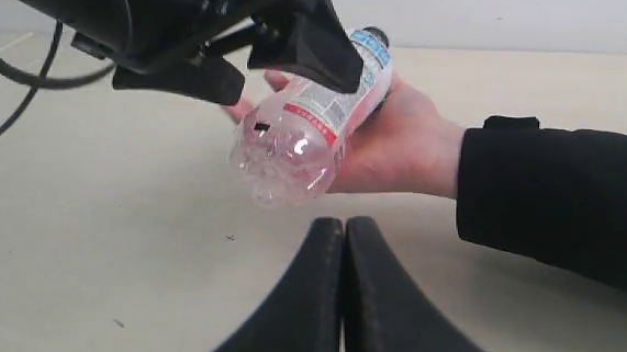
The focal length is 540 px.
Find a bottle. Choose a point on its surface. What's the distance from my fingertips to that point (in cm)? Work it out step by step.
Where the fingertips would meet: pixel (338, 251), depth ≈ 12.0 cm
Bottle: pixel (310, 135), depth ≈ 30.0 cm
Ahead = object depth − fingertip depth = 30.0 − 12.0 = 18.0 cm
Right of the fingertips ≈ -1.6 cm
Down from the fingertips ≈ -1.7 cm
Straight-line distance = √(ahead² + right² + down²) = √(18.0² + (-1.6)² + (-1.7)²) = 18.2 cm
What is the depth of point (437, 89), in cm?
64.1
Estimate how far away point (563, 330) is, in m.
0.36
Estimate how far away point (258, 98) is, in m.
0.69
